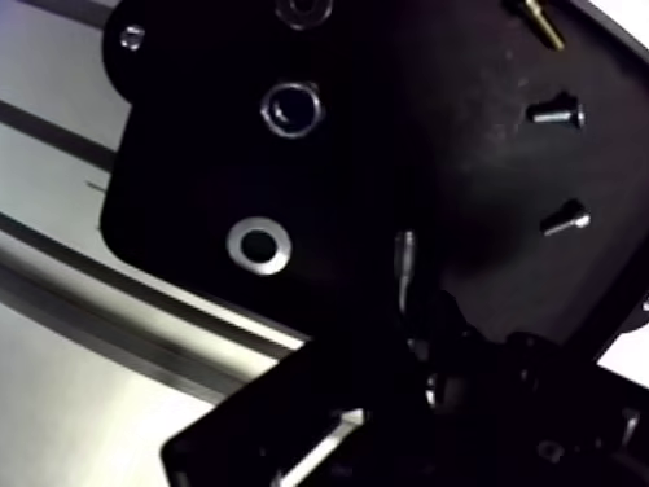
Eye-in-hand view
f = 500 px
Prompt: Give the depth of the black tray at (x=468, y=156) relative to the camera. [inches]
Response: 6.3 in

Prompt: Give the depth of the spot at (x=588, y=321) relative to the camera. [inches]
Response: 7.4 in

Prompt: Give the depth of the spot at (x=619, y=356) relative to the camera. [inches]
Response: 8.0 in

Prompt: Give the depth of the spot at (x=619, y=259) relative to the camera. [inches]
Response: 7.0 in

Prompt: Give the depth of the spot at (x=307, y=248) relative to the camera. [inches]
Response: 7.0 in

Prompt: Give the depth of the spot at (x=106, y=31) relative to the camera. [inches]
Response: 5.6 in

